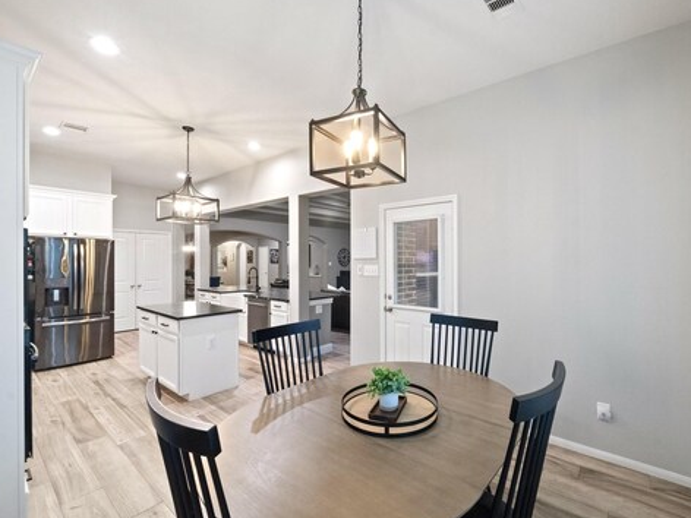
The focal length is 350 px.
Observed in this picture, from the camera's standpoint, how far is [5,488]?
1.83 m

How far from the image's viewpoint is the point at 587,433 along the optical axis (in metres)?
2.39

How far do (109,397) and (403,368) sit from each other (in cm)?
339

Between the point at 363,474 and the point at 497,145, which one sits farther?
the point at 497,145

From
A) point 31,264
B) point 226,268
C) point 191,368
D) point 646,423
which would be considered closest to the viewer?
point 646,423

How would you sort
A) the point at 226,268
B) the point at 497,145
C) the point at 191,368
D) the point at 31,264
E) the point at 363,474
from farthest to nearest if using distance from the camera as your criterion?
the point at 226,268
the point at 31,264
the point at 191,368
the point at 497,145
the point at 363,474

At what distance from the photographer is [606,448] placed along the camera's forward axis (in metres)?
2.30

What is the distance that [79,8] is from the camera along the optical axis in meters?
2.24

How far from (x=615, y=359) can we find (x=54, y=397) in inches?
206

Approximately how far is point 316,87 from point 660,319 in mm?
3159

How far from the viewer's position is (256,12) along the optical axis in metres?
2.19

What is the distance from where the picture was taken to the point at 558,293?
8.25 ft

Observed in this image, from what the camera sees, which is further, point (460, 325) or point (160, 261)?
point (160, 261)

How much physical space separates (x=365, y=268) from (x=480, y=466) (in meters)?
2.83

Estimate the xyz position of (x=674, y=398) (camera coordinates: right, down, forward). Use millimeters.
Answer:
(2105, 892, 2033)

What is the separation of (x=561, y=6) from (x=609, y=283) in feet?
5.95

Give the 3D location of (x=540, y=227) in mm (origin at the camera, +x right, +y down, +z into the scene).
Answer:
(1552, -248, 2596)

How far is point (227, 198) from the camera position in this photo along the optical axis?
6108mm

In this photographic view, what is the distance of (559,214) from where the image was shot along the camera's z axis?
2.50m

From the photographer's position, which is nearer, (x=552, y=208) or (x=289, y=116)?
(x=552, y=208)

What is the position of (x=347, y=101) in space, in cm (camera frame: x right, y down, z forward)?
(4, -155, 340)

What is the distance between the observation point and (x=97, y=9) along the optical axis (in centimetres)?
224

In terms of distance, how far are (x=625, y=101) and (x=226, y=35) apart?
279 cm
